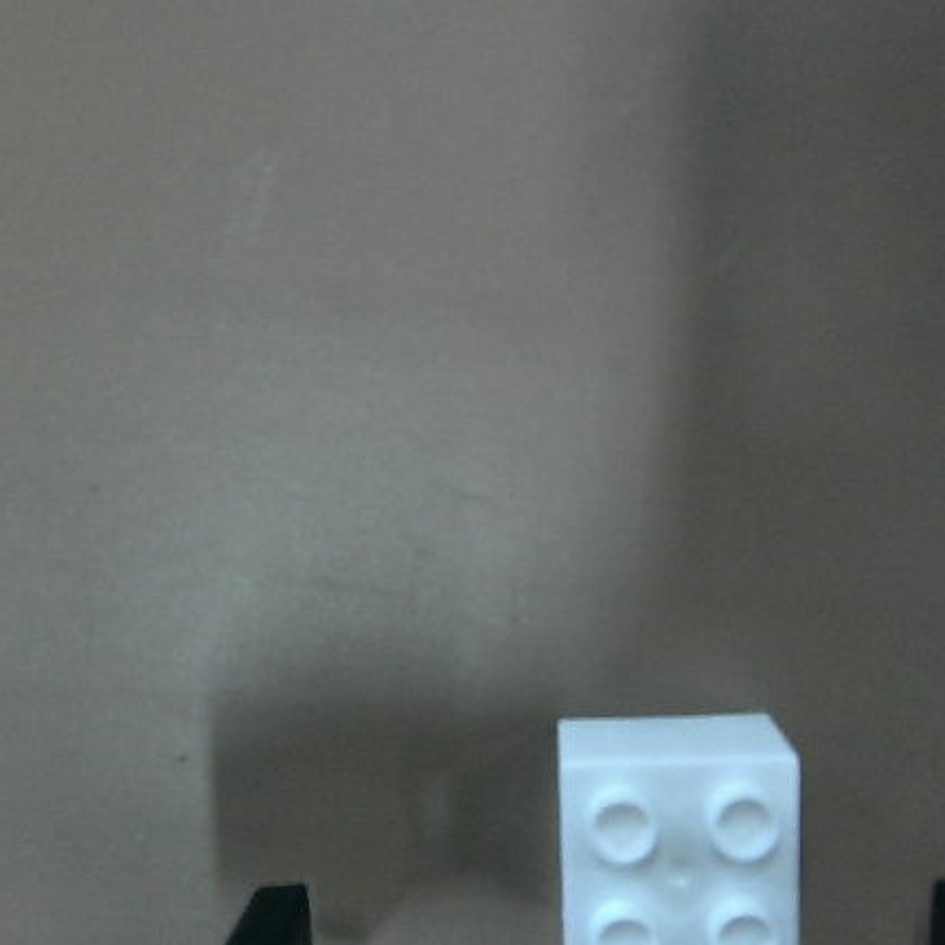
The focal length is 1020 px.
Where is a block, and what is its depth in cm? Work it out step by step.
Position in the image: (680, 805)
Edge pixels: (562, 853), (799, 846)
Span in the image = sqrt((799 - 562)**2 + (853 - 846)**2) = 237 px
Real span ~ 3.2 cm
Depth = focal length * real span / span in the image = 1020 * 3.2 / 237 = 13.8 cm
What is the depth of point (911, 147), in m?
0.147
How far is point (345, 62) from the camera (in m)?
0.145
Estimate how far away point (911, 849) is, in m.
0.160
